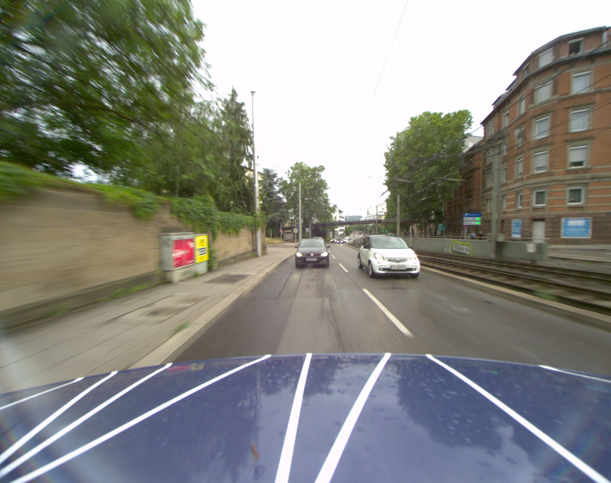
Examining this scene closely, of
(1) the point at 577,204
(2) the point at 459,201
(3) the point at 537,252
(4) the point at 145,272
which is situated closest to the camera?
(4) the point at 145,272

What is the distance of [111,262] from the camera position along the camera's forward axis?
17.3 feet

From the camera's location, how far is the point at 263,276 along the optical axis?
8.75 m

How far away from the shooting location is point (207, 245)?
29.9ft

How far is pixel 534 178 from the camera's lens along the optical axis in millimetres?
22834

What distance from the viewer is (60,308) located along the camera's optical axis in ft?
13.9

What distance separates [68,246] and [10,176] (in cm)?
141

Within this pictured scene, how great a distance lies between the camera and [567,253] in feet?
52.4

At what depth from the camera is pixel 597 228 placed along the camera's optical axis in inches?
806

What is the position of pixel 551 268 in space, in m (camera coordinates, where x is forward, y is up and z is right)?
(10.70, -1.25, 11.50)

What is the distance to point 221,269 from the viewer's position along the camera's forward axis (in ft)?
34.7

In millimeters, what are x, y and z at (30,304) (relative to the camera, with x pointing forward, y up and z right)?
(3846, -1006, -4428)

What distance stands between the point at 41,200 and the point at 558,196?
110ft

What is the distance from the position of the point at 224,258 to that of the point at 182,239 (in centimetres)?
410

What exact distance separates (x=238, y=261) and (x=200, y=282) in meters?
5.24

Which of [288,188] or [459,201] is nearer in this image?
[459,201]

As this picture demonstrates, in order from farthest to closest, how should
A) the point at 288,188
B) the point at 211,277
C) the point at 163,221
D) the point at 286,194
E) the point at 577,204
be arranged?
the point at 286,194
the point at 288,188
the point at 577,204
the point at 211,277
the point at 163,221

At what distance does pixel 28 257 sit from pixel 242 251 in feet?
32.6

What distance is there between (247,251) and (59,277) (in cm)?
1035

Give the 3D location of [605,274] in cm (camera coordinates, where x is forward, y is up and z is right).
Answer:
(888, -128, 1164)

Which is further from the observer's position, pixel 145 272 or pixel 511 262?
pixel 511 262

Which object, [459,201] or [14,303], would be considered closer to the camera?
[14,303]

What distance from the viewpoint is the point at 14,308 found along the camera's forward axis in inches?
144
